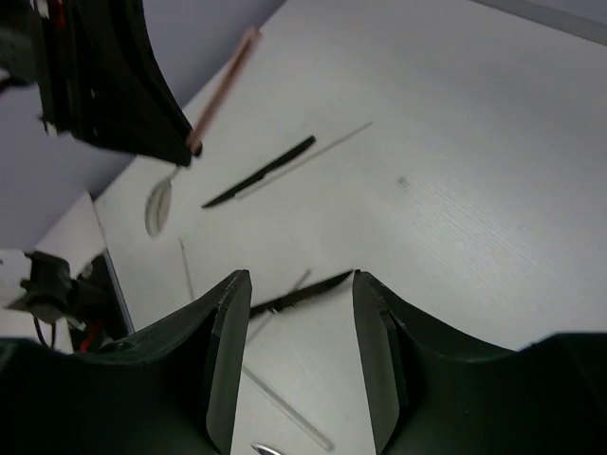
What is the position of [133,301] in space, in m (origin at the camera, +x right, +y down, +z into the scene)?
(-0.271, 0.124, 0.604)

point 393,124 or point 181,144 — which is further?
point 393,124

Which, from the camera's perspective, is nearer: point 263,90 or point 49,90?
point 49,90

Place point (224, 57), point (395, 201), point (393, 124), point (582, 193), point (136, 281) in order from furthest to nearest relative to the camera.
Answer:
point (224, 57) → point (136, 281) → point (393, 124) → point (395, 201) → point (582, 193)

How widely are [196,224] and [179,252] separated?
0.173 feet

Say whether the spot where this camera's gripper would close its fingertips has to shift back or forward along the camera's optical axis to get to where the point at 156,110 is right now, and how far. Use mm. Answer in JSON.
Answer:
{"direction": "forward", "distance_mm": 109}

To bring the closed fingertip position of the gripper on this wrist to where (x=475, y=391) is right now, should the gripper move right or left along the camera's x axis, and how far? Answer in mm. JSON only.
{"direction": "right", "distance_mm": 23}

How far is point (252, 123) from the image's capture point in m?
0.635

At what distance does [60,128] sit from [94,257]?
0.504 metres

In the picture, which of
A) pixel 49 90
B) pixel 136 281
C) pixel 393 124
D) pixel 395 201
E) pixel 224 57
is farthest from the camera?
pixel 224 57

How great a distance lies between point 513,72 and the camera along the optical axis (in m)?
0.448

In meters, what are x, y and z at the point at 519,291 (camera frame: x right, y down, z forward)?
(0.211, 0.063, 0.356)

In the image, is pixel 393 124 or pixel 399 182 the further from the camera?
pixel 393 124

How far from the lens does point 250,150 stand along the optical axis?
612 millimetres

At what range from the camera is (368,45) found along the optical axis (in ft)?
1.901

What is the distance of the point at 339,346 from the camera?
41.7 centimetres

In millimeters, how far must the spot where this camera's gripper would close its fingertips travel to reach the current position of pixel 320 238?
337

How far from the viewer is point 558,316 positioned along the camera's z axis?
33.4 centimetres

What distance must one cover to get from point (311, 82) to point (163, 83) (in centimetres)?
37.2

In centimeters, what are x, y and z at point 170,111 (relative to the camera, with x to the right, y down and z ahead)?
(-9.7, -8.6, 27.8)

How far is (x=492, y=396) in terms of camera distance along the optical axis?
0.149ft

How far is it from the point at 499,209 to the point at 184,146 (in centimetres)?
32.2

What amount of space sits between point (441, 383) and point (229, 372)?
0.073 metres

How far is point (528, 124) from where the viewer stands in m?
0.414

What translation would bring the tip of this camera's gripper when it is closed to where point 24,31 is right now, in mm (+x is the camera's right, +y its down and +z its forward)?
(-181, -148, 93)

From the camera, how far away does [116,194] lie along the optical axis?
752 mm

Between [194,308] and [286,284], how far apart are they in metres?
0.383
